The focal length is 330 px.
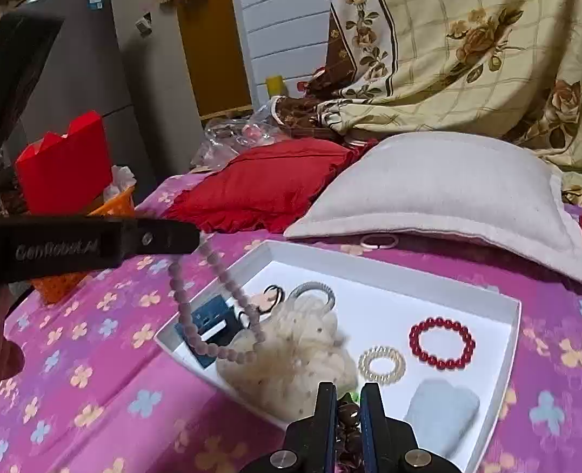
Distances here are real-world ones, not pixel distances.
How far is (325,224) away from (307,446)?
0.417m

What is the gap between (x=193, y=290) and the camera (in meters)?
0.466

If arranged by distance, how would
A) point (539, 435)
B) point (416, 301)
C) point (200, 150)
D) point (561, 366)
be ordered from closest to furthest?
point (539, 435) → point (561, 366) → point (416, 301) → point (200, 150)

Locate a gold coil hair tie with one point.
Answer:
(381, 364)

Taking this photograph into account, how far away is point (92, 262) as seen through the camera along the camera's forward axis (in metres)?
0.100

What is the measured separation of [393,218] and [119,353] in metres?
0.403

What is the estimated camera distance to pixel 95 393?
1.075 ft

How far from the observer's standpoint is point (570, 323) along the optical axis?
25.6 cm

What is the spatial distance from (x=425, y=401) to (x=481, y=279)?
0.705ft

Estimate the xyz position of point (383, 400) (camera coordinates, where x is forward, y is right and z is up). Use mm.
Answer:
(248, 77, -137)

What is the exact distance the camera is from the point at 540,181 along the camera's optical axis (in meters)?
0.378

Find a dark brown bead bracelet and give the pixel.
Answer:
(350,444)

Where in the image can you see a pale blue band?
(442,411)

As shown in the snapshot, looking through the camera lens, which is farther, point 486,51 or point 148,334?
point 486,51

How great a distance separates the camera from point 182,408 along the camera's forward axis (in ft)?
0.944

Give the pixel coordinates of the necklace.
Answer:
(207, 325)

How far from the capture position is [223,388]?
0.263 m

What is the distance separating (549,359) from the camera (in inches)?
9.07

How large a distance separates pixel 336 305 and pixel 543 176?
15.01 inches

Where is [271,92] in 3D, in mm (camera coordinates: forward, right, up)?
(1230, -94, 572)

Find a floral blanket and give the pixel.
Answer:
(489,34)

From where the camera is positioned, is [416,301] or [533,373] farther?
[416,301]

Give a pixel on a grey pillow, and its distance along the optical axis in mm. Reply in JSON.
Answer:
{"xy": [445, 195], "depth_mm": 387}
